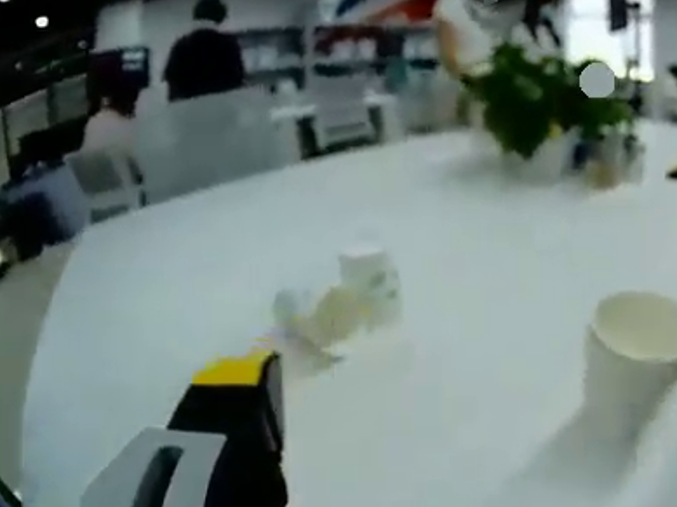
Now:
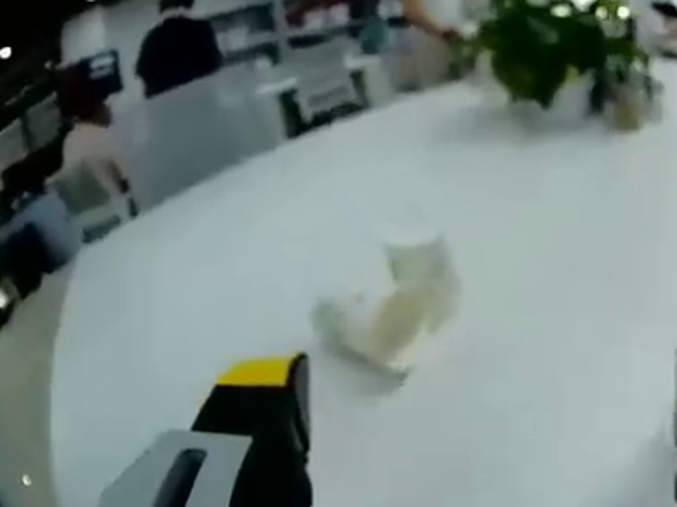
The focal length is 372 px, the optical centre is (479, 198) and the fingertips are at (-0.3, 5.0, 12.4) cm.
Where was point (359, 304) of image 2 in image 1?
[307, 297]
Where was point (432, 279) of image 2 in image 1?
[374, 286]
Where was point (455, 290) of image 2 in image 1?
[393, 300]
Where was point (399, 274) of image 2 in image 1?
[346, 278]
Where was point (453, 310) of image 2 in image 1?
[393, 316]
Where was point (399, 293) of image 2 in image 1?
[340, 291]
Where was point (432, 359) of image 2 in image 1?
[363, 353]
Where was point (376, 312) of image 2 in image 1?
[319, 304]
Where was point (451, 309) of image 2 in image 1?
[391, 315]
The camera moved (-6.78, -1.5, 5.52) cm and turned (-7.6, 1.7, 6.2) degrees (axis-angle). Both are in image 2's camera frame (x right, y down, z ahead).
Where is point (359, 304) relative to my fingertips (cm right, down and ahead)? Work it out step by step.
Same point in image 1: (307, 297)
Lens distortion: too large to triangulate
Depth ~ 25.3 cm
Right of the camera ~ -8.7 cm
Down from the camera ~ 7.7 cm
Offset = (right, down, depth) - fingertips = (-8.7, 7.7, 25.3) - (-0.3, 5.0, 12.4) = (-8.4, 2.7, 12.9) cm
Between the fingers? no
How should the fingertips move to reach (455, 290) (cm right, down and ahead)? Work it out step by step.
Same point in image 1: (393, 300)
Lens distortion: small
With the camera's turn undone = (393, 300) rotated by (7.6, -1.7, -6.2) degrees = (393, 258)
Parallax in x = 393 - 455 = -62 px
Pixels from centre = 393 - 479 = -86 px
Depth = (focal length * move right - pixels from centre * move ahead) / parallax = (372 * (-6.78) - (-86) * 5.52) / (-62) = (-2522.16 - (-474.72)) / (-62) = -2047.44 / (-62) = 33.0 cm
Right of the camera ~ -2.2 cm
Down from the camera ~ 8.3 cm
Offset = (right, down, depth) - fingertips = (-2.2, 8.3, 33.0) - (-0.3, 5.0, 12.4) = (-1.9, 3.3, 20.6) cm
Between the fingers? no
